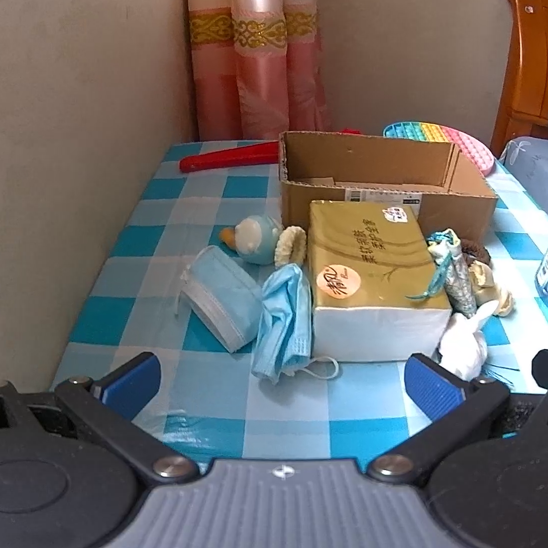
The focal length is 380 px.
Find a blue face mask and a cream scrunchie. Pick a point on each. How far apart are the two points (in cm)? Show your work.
Blue face mask: at (224, 296), depth ≈ 29.0 cm
Cream scrunchie: at (291, 246), depth ≈ 32.7 cm
Gap in the image plane ≈ 6.7 cm
Depth gap = 32.7 - 29.0 = 3.7 cm
Straight-line distance = √(gap in the image plane² + depth gap²) = √(6.7² + 3.7²) = 7.7 cm
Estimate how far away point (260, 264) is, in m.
0.34
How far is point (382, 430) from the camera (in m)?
0.23
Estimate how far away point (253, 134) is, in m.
0.66
